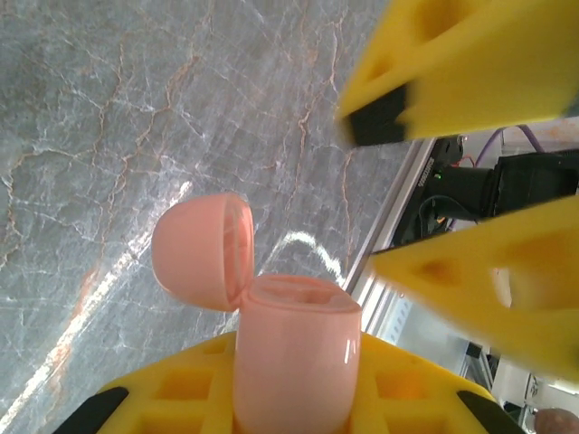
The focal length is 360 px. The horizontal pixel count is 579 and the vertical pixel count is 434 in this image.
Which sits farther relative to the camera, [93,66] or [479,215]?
[479,215]

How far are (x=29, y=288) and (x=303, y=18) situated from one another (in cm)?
21.3

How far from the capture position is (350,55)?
27.4cm

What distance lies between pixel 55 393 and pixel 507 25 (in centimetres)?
19.5

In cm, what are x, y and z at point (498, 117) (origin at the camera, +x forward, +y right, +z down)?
(8.8, 5.3, -2.5)

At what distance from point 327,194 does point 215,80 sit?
12.7cm

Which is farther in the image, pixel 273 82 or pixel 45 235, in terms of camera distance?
pixel 273 82

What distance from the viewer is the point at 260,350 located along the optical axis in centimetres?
5.1

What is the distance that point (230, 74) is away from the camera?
0.192m

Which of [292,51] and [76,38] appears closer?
[76,38]

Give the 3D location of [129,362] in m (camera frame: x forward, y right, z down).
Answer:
(0.173, -0.076, 0.071)

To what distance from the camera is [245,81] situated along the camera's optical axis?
0.201 m

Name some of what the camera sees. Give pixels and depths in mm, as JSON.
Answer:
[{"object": "pink charging case", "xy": [291, 353], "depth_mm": 50}]

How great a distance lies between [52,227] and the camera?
14.0 cm

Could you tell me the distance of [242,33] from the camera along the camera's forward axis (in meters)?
0.194

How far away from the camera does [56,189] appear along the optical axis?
139mm

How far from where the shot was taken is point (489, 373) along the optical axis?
2.614 ft

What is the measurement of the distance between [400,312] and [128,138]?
0.373m
